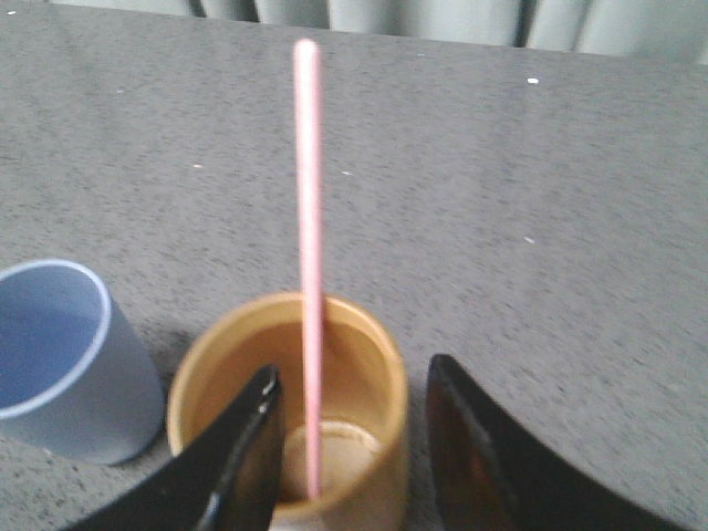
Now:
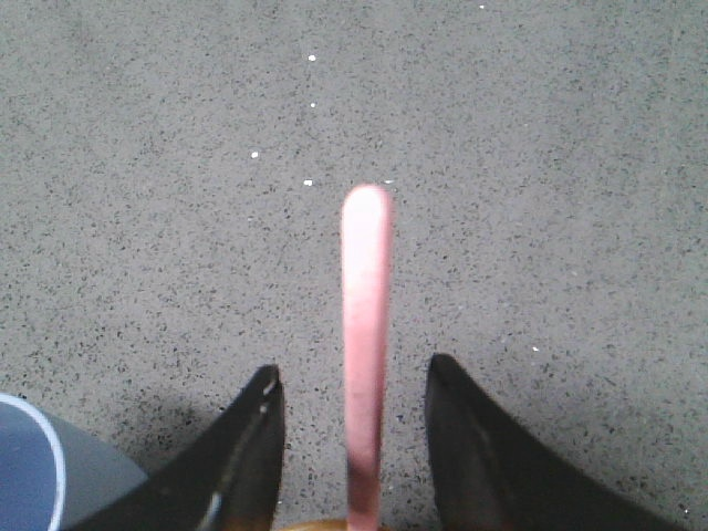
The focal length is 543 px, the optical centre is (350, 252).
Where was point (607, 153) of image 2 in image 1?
[511, 154]
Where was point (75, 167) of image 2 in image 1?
[91, 162]
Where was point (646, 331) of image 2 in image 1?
[534, 270]
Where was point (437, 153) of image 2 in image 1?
[384, 153]
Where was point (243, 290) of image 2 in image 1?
[230, 248]
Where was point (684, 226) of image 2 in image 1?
[564, 202]
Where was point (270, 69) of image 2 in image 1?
[254, 94]
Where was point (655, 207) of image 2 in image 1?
[544, 190]
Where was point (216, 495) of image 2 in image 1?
on the gripper
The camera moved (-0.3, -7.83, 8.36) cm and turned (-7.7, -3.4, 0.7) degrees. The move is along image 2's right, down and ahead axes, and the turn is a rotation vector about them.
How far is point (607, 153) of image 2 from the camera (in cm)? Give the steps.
In image 1: (511, 154)
Lens distortion: small
Corrected for the turn = (511, 154) rotated by (7.7, 3.4, -0.7) degrees = (551, 71)
Parallax in y = 71 − 153 = -82 px
Pixels from centre = 71 − 252 = -181 px
Depth = (focal length × move down − pixels from centre × move ahead) / parallax = (543 × (-7.83) − (-181) × 8.36) / (-82) = (-4251.69 − (-1513.16)) / (-82) = -2738.53 / (-82) = 33.4 cm
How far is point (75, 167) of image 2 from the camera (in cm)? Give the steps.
In image 1: (91, 162)
Lens distortion: small
Corrected for the turn = (91, 162) rotated by (7.7, 3.4, -0.7) degrees = (121, 91)
Parallax in y = 91 − 167 = -76 px
Pixels from centre = 91 − 252 = -161 px
Depth = (focal length × move down − pixels from centre × move ahead) / parallax = (543 × (-7.83) − (-161) × 8.36) / (-76) = (-4251.69 − (-1345.96)) / (-76) = -2905.73 / (-76) = 38.2 cm
